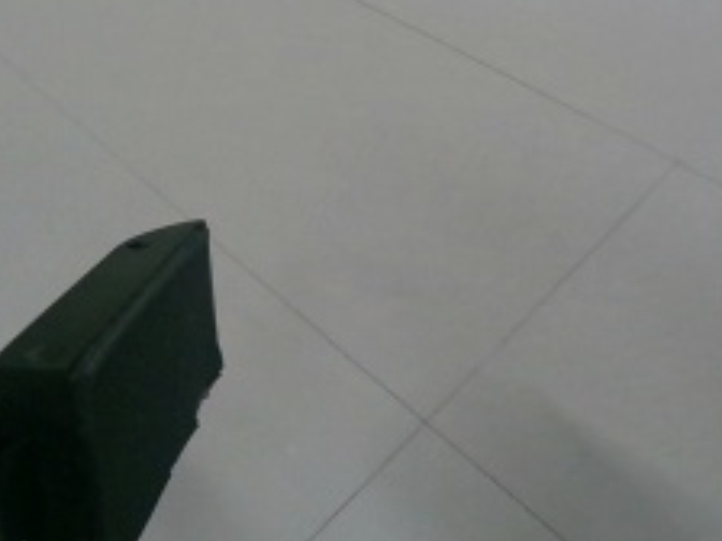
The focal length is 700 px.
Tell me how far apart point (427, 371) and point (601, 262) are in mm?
47

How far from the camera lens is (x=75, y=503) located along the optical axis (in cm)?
6.6

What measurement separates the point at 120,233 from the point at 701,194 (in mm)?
140

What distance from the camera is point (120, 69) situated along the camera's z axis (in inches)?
8.38

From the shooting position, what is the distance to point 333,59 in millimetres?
206

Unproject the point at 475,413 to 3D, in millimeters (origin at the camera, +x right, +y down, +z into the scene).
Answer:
(22, 28, 136)

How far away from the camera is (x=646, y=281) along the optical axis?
0.149 meters

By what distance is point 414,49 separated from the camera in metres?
0.206

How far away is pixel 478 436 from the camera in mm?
133

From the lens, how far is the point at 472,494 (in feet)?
0.417

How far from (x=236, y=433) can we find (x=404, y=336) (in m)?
0.038

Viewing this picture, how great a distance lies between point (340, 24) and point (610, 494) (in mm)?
158

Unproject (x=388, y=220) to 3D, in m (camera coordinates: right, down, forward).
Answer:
(0.007, -0.012, 0.167)

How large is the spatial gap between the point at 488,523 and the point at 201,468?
54mm

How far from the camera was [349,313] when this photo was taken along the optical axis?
0.500 ft

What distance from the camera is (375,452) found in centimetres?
13.4

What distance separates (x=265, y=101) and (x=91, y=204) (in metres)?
0.054

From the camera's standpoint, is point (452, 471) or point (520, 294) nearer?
point (452, 471)

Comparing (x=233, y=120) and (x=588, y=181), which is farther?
(x=233, y=120)

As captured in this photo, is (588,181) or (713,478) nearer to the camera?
(713,478)

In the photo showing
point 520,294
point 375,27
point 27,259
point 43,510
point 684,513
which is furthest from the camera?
point 375,27

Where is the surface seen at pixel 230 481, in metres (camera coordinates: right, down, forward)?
(-0.024, 0.039, 0.134)

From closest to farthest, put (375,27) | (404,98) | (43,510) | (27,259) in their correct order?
(43,510), (27,259), (404,98), (375,27)
